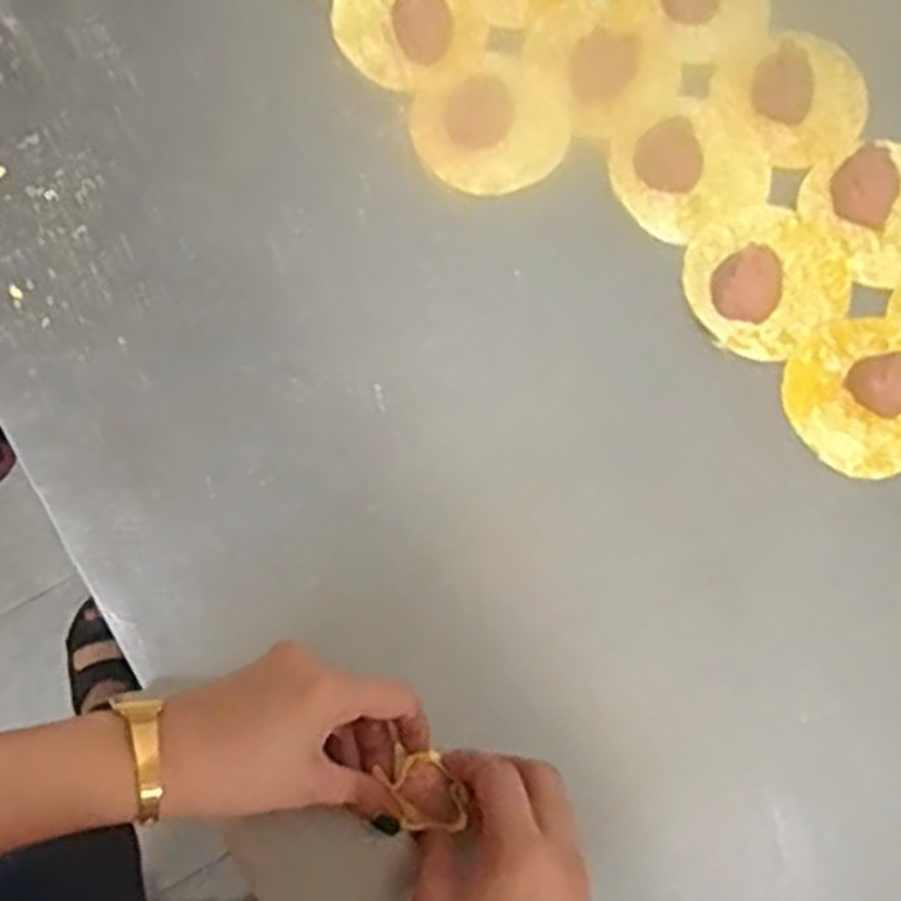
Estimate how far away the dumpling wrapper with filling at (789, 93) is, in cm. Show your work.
Edge pixels: (711, 99), (869, 99)
Physical size ≈ 8.5 cm
Apparent size = 869 - 711 = 158 px
Focal length ≈ 1030 px
Distance = focal length × physical size / apparent size = 1030 × 8.5 / 158 = 55.4 cm
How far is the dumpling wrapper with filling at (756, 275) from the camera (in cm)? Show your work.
Edge pixels: (714, 342), (840, 249)
Physical size ≈ 8.1 cm
Apparent size = √((840 - 714)² + (342 - 249)²) = 157 px
Distance = focal length × physical size / apparent size = 1030 × 8.1 / 157 = 53.1 cm
